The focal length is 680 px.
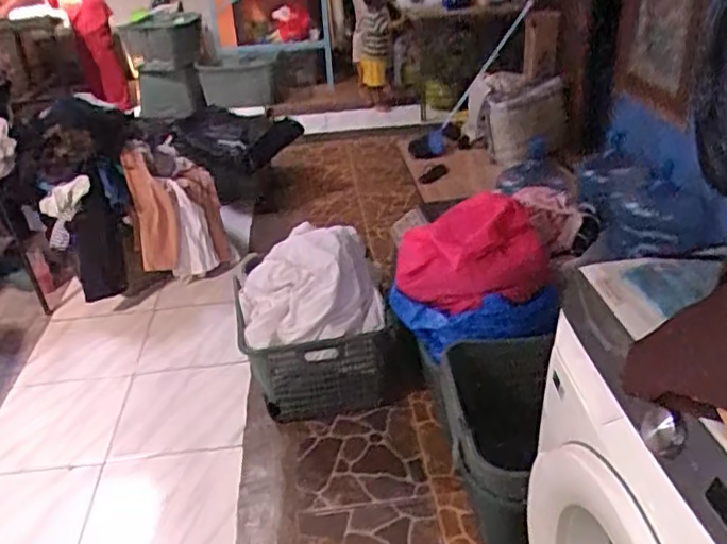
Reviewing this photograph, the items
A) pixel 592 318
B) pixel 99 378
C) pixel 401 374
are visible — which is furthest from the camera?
pixel 99 378

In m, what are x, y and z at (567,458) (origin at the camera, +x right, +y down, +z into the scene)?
(0.288, 0.264, 0.956)

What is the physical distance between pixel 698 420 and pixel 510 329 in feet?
2.895

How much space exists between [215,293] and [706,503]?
215.7cm

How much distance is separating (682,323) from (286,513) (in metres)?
1.178

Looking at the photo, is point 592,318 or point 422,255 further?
point 422,255

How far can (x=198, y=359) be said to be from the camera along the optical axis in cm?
227.6

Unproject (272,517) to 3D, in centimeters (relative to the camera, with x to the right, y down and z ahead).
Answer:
(-22.2, 60.1, 165.0)

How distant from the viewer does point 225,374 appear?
7.220 ft

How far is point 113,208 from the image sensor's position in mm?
2773

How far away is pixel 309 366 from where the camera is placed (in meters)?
1.817

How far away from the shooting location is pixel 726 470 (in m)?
0.651

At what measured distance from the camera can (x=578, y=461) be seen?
92.6 centimetres

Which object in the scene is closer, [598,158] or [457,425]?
[457,425]

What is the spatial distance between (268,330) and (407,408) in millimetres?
454

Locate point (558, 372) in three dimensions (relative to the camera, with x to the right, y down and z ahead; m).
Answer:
(0.282, 0.145, 0.977)

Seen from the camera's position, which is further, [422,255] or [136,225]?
[136,225]

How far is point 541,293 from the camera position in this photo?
1.554 m

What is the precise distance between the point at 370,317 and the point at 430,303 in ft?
0.755

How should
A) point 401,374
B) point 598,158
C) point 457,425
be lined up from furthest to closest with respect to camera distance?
1. point 598,158
2. point 401,374
3. point 457,425

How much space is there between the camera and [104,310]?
2714mm

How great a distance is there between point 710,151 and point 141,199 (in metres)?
1.959

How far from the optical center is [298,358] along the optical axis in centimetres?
179.8
